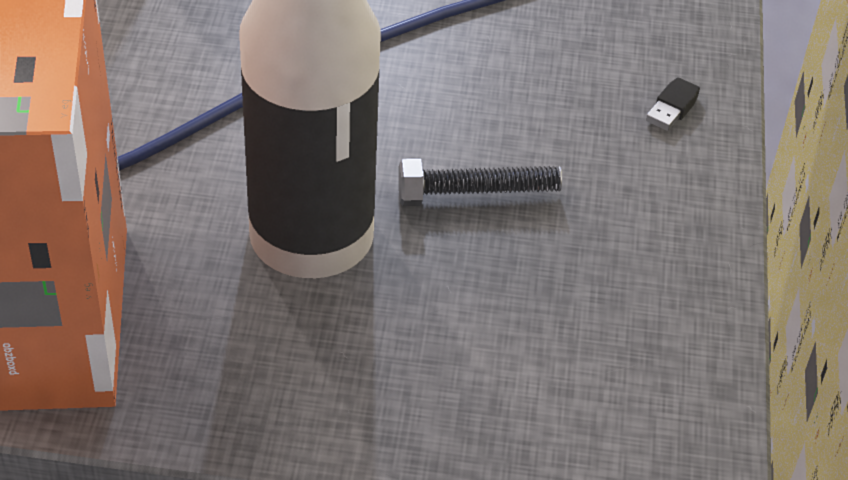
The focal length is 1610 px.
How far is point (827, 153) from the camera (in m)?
1.462
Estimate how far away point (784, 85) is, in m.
2.140
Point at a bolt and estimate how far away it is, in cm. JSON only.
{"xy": [472, 180], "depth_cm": 71.1}
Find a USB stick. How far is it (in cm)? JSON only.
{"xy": [673, 103], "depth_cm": 76.0}
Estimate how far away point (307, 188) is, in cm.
64.5
